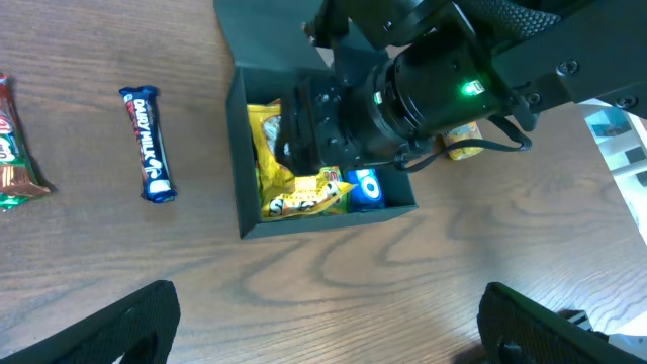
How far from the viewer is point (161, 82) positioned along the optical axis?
40.0cm

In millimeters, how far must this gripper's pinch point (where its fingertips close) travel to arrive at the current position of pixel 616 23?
127

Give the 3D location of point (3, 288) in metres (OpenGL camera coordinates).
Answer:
(-0.279, -0.092, -0.281)

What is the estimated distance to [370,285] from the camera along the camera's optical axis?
424 mm

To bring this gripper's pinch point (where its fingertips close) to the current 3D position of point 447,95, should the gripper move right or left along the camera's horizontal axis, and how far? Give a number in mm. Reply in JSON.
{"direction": "right", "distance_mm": 63}

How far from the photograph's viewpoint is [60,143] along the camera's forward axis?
335 mm

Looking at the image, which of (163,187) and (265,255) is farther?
(265,255)

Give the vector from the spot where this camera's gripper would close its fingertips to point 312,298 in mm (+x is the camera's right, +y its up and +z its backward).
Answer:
(-15, -104, -293)

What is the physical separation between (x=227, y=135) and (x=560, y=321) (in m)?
0.395

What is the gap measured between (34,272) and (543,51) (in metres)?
0.406

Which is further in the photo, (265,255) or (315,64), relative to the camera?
(315,64)

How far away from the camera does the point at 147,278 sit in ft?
1.072

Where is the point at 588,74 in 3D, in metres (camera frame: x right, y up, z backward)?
(0.094, 0.039, -0.116)

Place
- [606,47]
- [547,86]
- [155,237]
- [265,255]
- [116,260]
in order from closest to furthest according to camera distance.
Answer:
1. [606,47]
2. [547,86]
3. [116,260]
4. [155,237]
5. [265,255]

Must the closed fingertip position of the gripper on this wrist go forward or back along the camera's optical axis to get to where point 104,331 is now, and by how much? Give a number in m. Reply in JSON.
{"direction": "back", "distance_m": 0.030}

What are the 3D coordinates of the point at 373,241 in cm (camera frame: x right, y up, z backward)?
(6.5, -8.0, -44.9)

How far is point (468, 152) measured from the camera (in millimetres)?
542

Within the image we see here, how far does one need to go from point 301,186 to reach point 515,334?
31.5cm

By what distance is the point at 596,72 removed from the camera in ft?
0.375

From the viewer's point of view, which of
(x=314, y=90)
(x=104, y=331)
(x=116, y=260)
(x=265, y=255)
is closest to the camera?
(x=104, y=331)

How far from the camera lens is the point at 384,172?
1.436ft

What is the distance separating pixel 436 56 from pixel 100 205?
341 millimetres

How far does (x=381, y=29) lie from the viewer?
0.529 ft

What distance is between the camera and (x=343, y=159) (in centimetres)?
23.3

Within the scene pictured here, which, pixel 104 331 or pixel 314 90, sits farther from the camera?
pixel 314 90

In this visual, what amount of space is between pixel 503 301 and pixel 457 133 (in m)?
0.496

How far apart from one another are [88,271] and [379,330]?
1.068 ft
